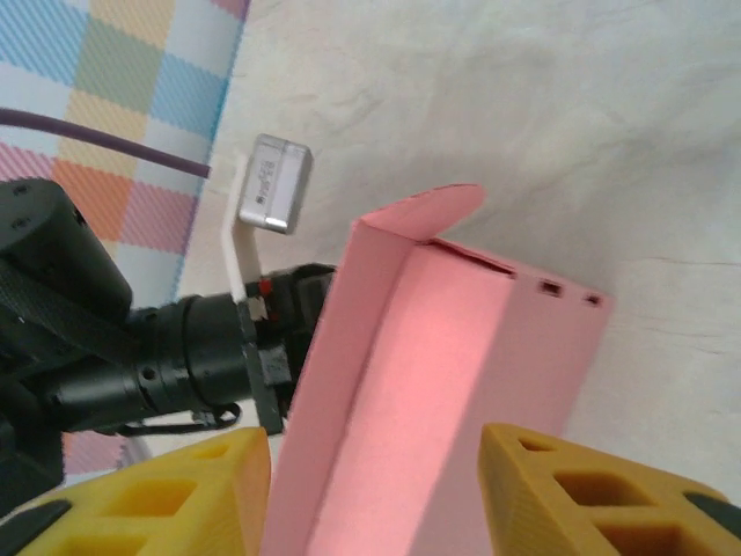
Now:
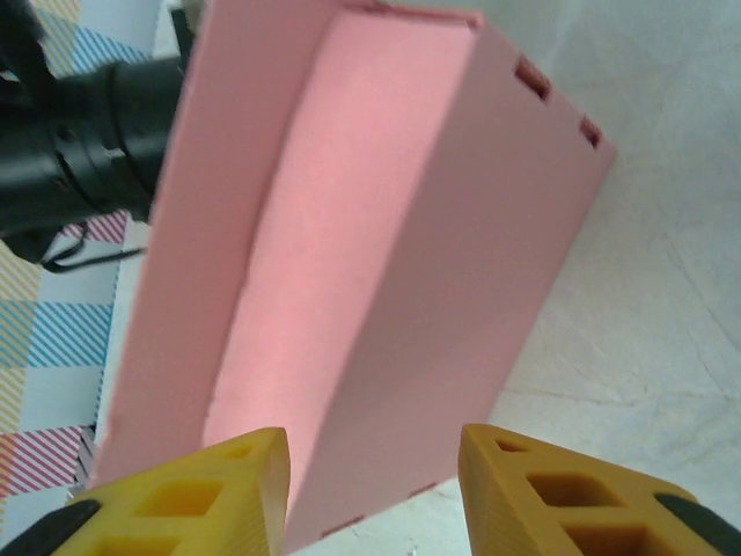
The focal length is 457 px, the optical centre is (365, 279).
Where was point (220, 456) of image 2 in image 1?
on the gripper
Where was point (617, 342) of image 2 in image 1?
hidden
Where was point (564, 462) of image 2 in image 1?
on the gripper
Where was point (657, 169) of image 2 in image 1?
[719, 355]
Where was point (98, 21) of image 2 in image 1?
[184, 47]
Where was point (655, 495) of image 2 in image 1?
on the gripper
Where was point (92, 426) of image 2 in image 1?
hidden
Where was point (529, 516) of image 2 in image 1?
on the gripper
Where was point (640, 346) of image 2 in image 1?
hidden
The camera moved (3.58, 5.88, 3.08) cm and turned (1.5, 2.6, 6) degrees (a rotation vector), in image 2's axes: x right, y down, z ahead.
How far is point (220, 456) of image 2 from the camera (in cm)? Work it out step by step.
Same point in image 1: it moves with the camera, so can't triangulate
Estimated depth ≈ 7.7 cm
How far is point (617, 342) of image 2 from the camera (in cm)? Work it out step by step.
Same point in image 1: hidden, so can't triangulate
Estimated depth ≈ 16.1 cm
